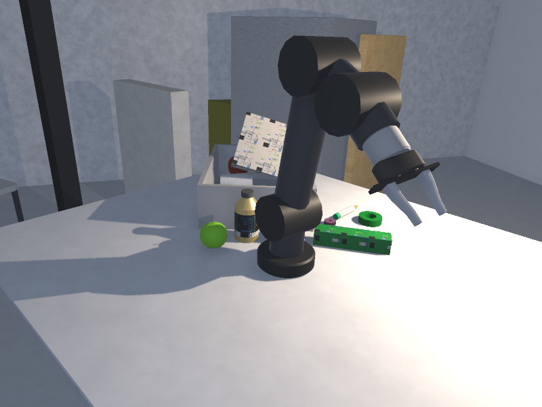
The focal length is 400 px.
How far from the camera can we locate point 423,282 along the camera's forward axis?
85.3 centimetres

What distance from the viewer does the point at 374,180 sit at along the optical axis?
111.86 inches

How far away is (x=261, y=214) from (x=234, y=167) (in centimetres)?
45.4

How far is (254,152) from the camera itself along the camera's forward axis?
120.2cm

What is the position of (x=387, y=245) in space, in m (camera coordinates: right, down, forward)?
(0.276, 0.100, 0.946)

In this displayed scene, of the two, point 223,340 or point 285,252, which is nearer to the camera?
point 223,340

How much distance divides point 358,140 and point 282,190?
0.691ft

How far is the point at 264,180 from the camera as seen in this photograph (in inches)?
54.69

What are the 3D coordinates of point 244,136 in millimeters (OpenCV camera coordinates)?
(-78, -202, 1201)

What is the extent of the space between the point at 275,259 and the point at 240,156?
44.2 cm

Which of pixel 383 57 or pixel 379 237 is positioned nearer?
pixel 379 237

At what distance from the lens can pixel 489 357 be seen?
25.90 inches

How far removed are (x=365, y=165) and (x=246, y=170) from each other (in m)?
1.588

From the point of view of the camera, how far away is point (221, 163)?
4.528 ft

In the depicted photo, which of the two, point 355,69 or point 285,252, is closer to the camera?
point 355,69

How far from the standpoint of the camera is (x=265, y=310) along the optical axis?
0.748 meters

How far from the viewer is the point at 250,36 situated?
2.596 m
